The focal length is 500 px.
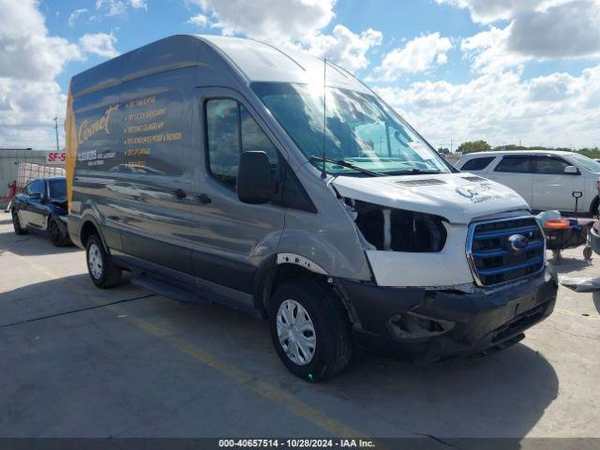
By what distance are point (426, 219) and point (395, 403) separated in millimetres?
1341

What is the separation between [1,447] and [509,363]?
3.80 metres

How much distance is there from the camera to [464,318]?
3.22 metres

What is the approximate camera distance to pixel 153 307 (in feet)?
20.0

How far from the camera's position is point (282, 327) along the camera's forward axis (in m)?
4.03

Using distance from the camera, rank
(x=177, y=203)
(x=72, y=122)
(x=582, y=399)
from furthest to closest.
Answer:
(x=72, y=122) > (x=177, y=203) > (x=582, y=399)

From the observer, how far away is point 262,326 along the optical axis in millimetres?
5258

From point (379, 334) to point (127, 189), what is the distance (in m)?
3.73

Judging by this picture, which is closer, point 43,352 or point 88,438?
point 88,438

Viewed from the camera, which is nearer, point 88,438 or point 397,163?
point 88,438

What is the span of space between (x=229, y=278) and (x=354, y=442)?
189cm

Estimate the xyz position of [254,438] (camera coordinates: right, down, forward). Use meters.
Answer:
(-0.29, 1.36, 3.21)

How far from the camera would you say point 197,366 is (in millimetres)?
4328

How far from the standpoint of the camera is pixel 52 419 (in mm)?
3494

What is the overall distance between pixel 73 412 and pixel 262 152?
2.30 meters

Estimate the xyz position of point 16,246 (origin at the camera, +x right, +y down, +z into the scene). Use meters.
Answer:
(-6.39, 0.48, 11.32)

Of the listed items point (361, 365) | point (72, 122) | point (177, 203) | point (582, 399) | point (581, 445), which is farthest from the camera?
point (72, 122)

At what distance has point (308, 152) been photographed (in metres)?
3.83

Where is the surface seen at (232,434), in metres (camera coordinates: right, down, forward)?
(-0.43, 1.35, 3.25)

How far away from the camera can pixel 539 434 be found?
10.4 feet

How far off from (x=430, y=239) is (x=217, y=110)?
2258 millimetres

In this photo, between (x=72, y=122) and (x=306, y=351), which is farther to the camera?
(x=72, y=122)

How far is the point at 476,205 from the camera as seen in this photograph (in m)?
3.51
